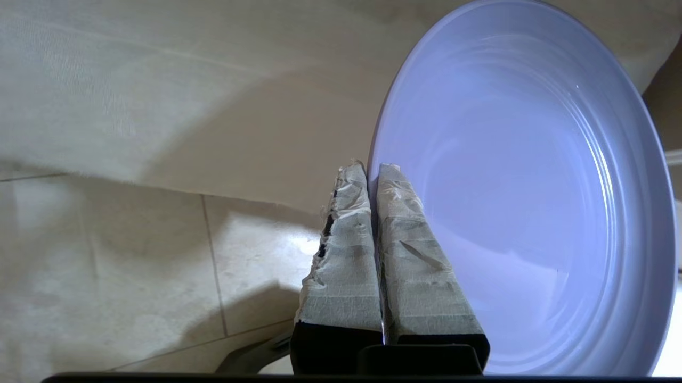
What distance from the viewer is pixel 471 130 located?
17.0 centimetres

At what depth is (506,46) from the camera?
0.170 m

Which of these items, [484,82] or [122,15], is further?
[122,15]

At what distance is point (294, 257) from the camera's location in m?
0.669

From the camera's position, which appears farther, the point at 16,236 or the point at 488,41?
the point at 16,236

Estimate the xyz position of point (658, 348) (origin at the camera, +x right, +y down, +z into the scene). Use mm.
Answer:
(160, 77, 174)

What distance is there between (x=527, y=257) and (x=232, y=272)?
0.549 metres

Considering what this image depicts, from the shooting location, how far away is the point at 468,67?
0.539ft

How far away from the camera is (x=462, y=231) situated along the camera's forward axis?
0.553 ft

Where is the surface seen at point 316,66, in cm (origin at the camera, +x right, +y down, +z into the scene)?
(-2.0, -10.4, 27.7)

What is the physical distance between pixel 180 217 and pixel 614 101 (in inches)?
23.85

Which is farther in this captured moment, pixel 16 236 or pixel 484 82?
pixel 16 236

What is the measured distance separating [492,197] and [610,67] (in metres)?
0.095

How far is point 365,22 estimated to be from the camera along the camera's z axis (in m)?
0.248

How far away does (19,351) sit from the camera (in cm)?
52.6

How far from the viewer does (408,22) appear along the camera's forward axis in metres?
0.253

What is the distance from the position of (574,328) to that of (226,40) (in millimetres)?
296

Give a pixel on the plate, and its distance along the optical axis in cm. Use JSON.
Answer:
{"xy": [533, 202], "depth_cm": 18.4}
